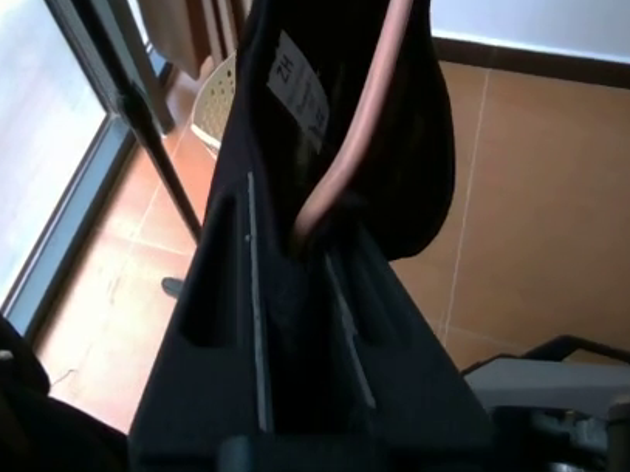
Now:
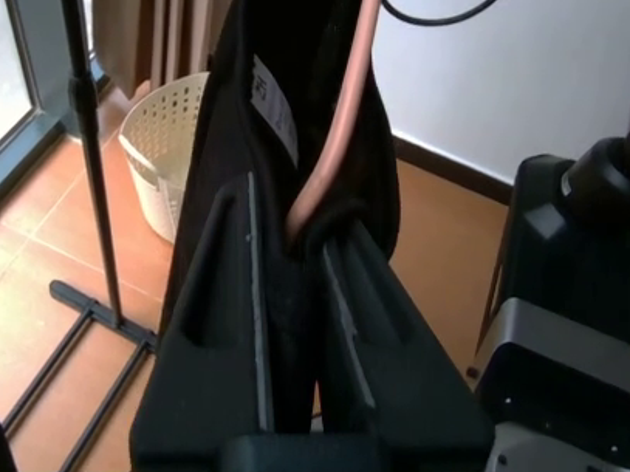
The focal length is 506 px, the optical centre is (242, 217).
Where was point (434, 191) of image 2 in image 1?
[550, 98]
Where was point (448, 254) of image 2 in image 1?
[580, 166]
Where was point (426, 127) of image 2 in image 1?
[527, 26]
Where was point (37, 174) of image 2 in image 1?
[127, 177]
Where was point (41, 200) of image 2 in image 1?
[136, 201]
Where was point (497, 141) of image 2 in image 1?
[623, 20]
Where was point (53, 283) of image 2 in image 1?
[164, 281]
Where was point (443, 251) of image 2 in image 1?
[574, 164]
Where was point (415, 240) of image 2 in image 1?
[537, 158]
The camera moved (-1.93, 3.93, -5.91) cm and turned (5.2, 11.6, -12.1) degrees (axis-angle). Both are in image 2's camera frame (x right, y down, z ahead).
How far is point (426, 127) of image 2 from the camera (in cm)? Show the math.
In image 1: (527, 26)
Lens distortion: small
Without the rotation = (527, 26) rotated by (-5.2, -11.6, 12.1) degrees = (425, 137)
Parallax in y = 137 - 127 = 10 px
Pixels from centre = 137 - 217 = -80 px
Depth = (focal length · move down - pixels from centre · move ahead) / parallax = (506 · 3.93 - (-80) · (-5.91)) / 10 = (1988.58 - 472.8) / 10 = 1515.78 / 10 = 151.6 cm
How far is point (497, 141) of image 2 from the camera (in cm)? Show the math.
In image 1: (623, 20)
Lens distortion: too large to triangulate
Depth by eye ≈ 145.1 cm
